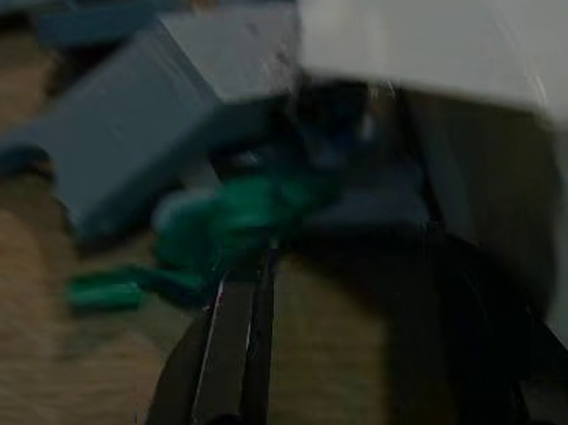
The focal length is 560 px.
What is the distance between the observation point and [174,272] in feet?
0.385

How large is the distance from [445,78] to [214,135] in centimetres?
5.9

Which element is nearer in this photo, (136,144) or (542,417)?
(542,417)

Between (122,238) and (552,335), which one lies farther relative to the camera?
(122,238)

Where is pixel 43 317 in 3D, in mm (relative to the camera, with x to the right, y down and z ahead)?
(-49, 21, 118)

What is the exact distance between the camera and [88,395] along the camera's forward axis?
0.106 meters

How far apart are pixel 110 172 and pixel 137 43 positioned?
0.106ft

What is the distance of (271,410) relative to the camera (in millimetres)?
100

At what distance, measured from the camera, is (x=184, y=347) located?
80mm

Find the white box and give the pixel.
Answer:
(531, 7)

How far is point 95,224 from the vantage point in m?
0.121

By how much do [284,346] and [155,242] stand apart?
3.4 cm

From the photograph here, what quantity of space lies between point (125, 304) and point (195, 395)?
1.93 inches

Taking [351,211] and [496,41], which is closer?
[496,41]

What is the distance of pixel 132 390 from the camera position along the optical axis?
0.106m

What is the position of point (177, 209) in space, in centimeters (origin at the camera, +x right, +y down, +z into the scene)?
(-2.2, -0.1, 11.7)

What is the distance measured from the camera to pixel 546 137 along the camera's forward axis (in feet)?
0.218

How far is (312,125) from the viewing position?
0.394 feet
